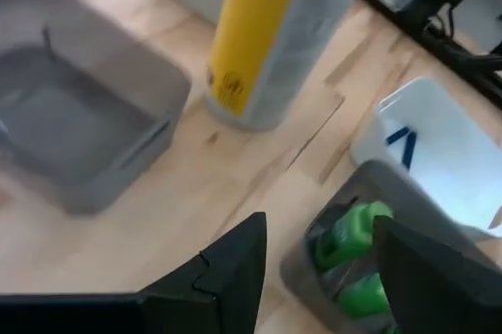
Q1. Which half of the frame is the better place to drop a tool that must not touch the part of the dark grey tray located at (373, 184), left or right?
A1. Left

Q2. Should a centred tool travel towards or away from the right side of the frame to grab the bright green bottle located at (344, 243)?
A2. Towards

